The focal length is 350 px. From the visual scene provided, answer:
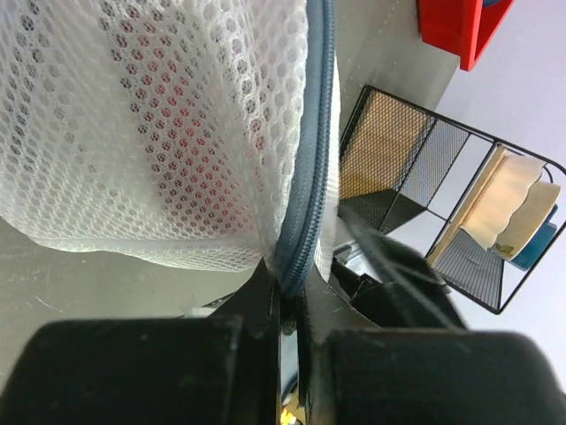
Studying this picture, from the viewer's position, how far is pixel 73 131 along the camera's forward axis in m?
0.138

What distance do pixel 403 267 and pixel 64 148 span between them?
19.3 cm

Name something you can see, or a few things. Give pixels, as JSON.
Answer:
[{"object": "bra", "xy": [181, 133]}]

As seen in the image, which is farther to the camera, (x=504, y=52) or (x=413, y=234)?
(x=413, y=234)

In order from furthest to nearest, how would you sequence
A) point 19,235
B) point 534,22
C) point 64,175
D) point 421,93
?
point 534,22 → point 421,93 → point 19,235 → point 64,175

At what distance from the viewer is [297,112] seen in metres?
0.094

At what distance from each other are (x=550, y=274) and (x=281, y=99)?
2.646ft

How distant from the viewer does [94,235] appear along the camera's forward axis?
0.168 m

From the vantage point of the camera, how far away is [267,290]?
0.096m

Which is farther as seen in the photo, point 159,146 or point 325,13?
point 159,146

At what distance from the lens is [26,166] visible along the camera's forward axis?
5.55 inches

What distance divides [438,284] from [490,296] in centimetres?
22.7

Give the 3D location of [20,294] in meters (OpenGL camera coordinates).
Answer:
(-0.156, -0.047, -0.200)

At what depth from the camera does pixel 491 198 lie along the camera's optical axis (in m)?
0.433

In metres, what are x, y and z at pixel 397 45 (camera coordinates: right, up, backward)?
(0.136, 0.206, -0.423)

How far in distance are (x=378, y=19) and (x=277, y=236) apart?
0.343m

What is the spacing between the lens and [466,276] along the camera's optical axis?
0.415 metres

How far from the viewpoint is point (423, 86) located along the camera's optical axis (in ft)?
1.908
